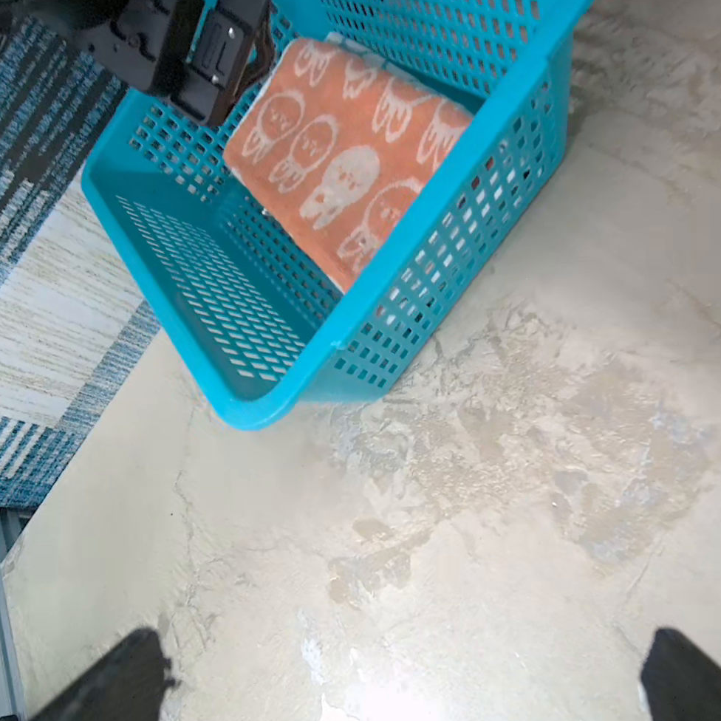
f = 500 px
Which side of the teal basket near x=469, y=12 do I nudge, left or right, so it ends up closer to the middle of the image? Right.
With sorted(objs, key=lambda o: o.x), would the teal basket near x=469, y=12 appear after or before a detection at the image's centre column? After.
